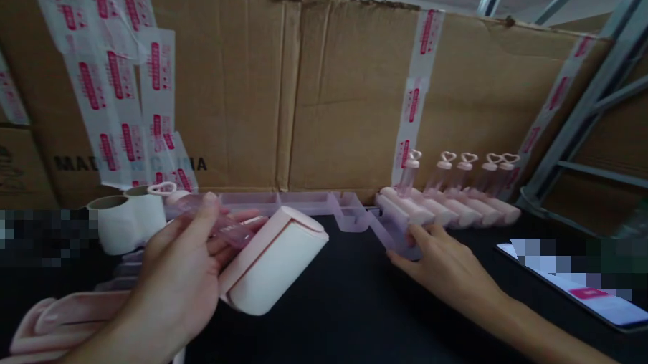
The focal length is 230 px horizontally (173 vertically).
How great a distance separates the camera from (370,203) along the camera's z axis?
0.57m

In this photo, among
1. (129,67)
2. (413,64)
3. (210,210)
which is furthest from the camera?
(413,64)

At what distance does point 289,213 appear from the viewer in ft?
0.72

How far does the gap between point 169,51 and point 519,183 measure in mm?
843

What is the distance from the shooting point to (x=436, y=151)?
0.53 metres

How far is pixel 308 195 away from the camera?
0.51 metres

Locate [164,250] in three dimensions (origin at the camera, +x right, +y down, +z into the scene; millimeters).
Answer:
(-129, 73, 194)

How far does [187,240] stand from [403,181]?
1.319 feet

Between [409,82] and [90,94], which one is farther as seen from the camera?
[409,82]

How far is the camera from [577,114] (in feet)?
1.77

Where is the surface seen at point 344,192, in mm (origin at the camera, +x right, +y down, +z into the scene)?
(45, 28, 528)

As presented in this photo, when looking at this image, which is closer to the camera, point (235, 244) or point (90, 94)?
point (235, 244)

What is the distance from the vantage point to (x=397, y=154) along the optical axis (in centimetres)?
50.6

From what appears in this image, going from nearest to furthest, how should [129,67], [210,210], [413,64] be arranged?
[210,210]
[129,67]
[413,64]

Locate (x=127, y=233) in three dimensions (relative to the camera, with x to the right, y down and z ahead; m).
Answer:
(-0.275, 0.095, 0.327)

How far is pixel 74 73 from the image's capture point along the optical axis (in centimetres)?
28.7

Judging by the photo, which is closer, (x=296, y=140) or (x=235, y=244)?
(x=235, y=244)

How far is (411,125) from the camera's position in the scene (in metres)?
0.47

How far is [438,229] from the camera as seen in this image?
364 millimetres

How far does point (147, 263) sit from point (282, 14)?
432 mm

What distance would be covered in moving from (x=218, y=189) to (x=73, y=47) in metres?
0.34

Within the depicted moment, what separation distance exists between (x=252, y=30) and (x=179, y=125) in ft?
0.75

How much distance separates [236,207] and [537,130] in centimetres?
72.4
